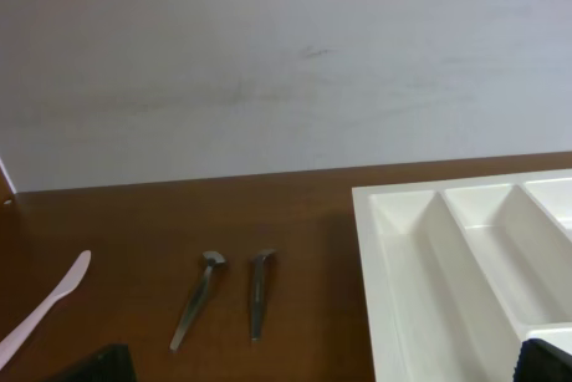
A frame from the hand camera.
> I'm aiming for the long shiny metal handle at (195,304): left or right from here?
Left.
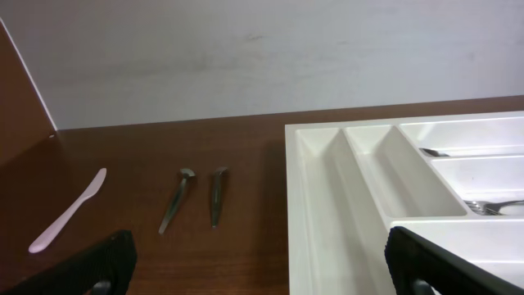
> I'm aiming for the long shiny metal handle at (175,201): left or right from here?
Left.
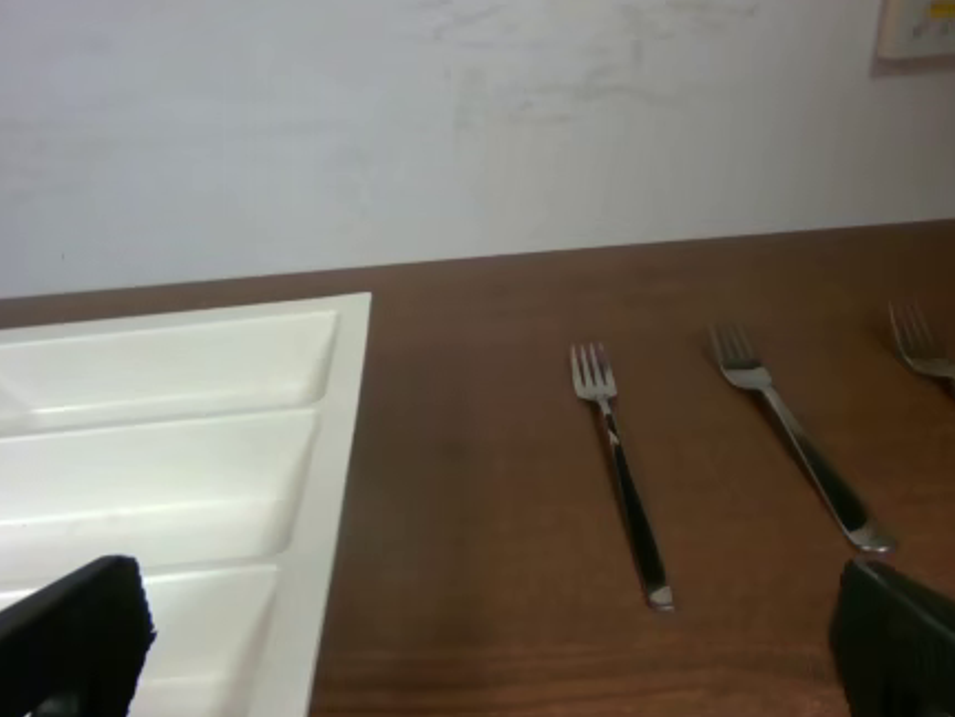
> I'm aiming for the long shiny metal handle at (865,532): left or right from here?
Right.
